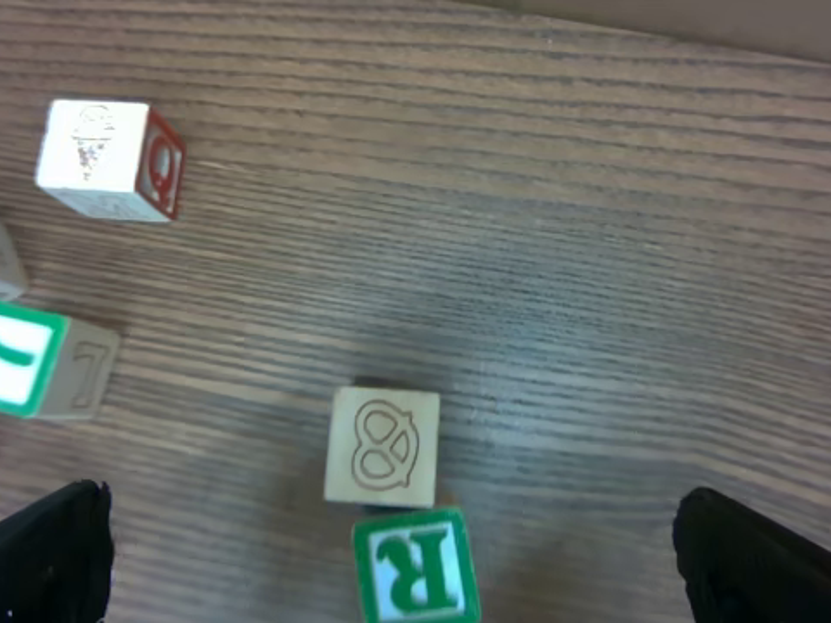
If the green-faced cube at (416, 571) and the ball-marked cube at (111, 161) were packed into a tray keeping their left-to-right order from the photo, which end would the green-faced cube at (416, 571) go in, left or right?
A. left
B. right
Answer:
B
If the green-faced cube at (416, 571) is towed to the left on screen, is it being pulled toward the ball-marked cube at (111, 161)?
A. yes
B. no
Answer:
A
